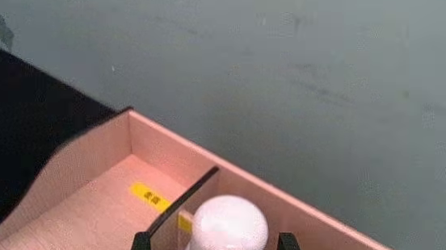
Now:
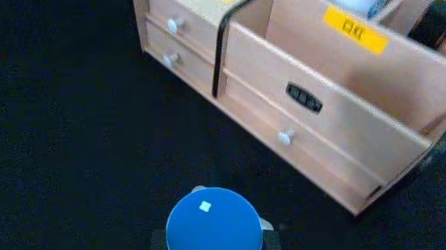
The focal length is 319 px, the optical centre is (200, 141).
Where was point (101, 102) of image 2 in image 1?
out of view
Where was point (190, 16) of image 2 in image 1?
out of view
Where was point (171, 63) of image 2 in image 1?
out of view
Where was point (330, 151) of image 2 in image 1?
out of view
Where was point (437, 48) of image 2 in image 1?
out of view
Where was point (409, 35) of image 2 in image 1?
out of view
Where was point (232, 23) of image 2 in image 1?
out of view
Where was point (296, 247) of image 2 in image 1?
out of view
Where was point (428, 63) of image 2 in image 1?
out of view
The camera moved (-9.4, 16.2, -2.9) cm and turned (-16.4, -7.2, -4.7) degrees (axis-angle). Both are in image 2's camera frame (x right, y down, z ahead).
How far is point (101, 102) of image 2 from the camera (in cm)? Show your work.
Same point in image 1: out of view, so can't triangulate
Estimated depth: about 31.3 cm
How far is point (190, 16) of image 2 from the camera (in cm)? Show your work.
Same point in image 1: out of view, so can't triangulate
Estimated depth: about 27.4 cm
